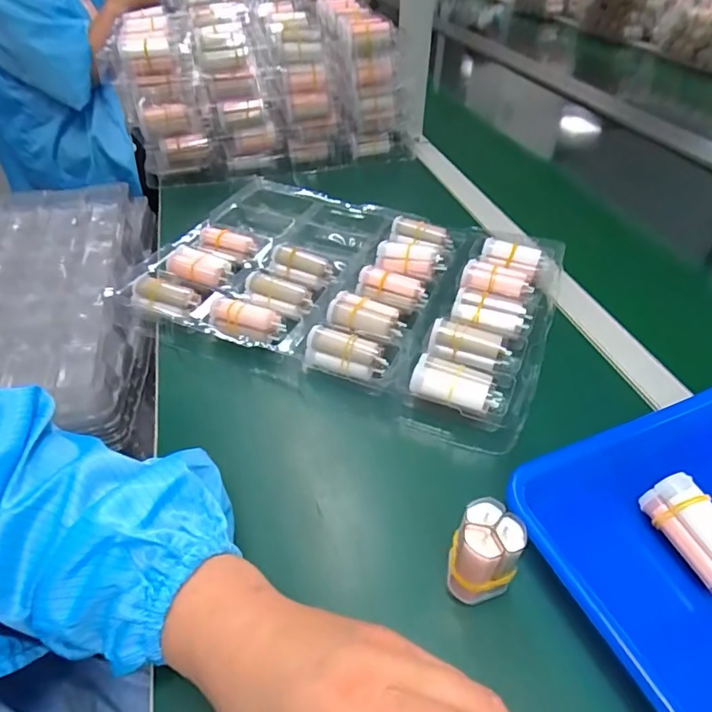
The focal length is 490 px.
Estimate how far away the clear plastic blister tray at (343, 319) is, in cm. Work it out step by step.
Opposite edges: (129, 282), (539, 380)
Actual size: about 44.3 cm
Apparent size = sqrt((539 - 129)^2 + (380 - 282)^2) = 422 px
Distance = focal length * actual size / apparent size = 490 * 44.3 / 422 = 51.4 cm
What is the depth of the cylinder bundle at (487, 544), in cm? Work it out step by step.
Opposite edges: (502, 503), (464, 604)
Actual size: about 6.3 cm
Apparent size = sqrt((502 - 464)^2 + (604 - 503)^2) = 108 px
Distance = focal length * actual size / apparent size = 490 * 6.3 / 108 = 28.6 cm
